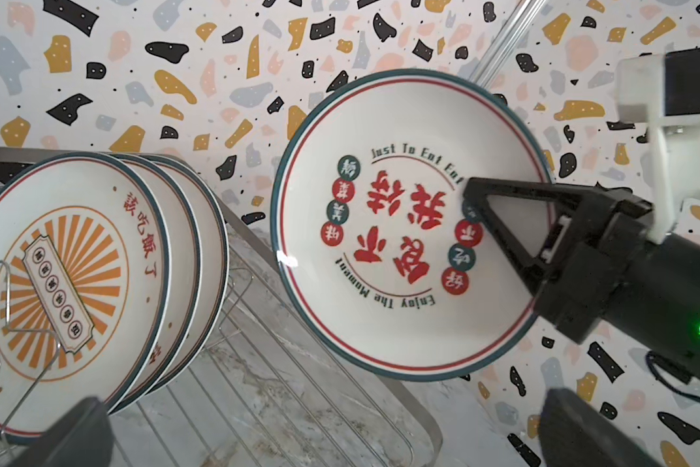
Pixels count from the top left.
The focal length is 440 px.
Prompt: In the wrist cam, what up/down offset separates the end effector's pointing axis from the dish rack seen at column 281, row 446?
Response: Go 32 cm down.

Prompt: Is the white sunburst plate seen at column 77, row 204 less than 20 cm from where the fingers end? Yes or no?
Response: no

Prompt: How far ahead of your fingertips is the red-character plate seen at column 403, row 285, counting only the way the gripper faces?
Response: 18 cm ahead.

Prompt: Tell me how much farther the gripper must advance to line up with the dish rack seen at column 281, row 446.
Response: Estimated 21 cm.

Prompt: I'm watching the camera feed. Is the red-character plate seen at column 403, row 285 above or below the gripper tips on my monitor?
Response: The red-character plate seen at column 403, row 285 appears above the gripper tips in the picture.

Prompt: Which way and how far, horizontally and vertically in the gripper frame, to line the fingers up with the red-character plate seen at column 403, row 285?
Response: The sideways and vertical offset from the gripper's axis to the red-character plate seen at column 403, row 285 is 6 cm to the right and 12 cm down.

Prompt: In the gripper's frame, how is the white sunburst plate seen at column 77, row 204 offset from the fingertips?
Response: It's 18 cm to the left, 8 cm down and 22 cm forward.

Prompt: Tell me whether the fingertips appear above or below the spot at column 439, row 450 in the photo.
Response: In the photo, the fingertips are above the spot at column 439, row 450.

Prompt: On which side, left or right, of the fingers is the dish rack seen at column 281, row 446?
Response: The answer is left.

